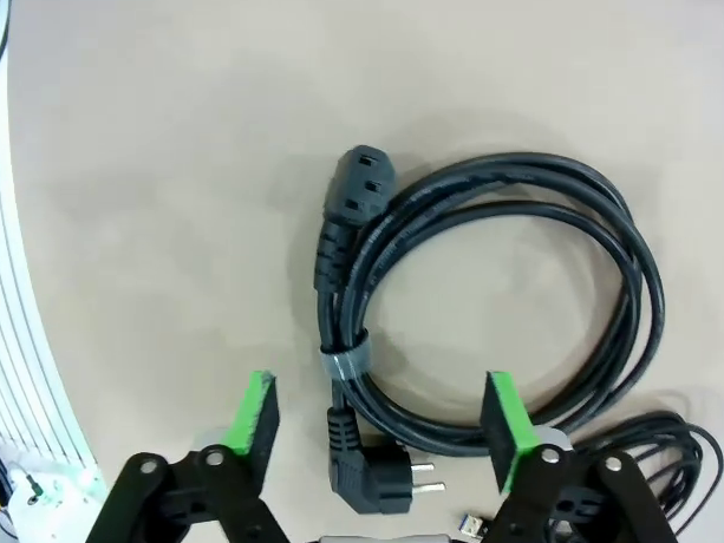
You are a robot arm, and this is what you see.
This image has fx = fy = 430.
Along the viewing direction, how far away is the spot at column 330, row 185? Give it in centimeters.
16.8 centimeters.

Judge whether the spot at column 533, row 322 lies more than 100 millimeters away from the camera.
Yes.

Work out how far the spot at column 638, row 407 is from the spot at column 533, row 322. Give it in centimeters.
9.5 centimeters.

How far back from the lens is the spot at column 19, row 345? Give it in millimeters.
382 millimeters.

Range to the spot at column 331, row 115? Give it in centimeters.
15.9 centimeters.

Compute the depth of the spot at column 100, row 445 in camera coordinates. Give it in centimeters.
22.5 centimeters.

